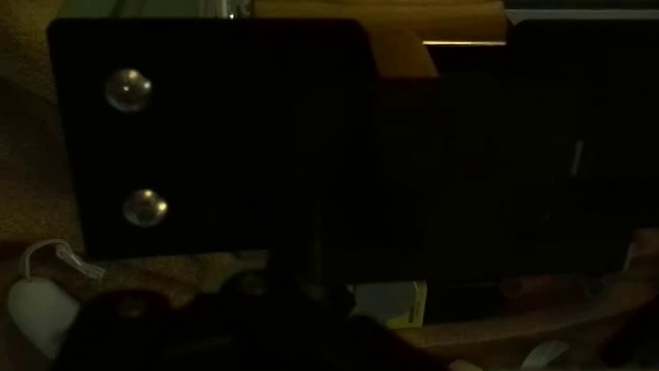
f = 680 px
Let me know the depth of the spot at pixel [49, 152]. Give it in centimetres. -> 48.6 cm
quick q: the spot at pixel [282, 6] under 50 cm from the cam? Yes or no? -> yes
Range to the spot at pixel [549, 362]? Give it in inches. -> 25.7 in
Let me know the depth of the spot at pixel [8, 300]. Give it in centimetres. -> 53.3 cm
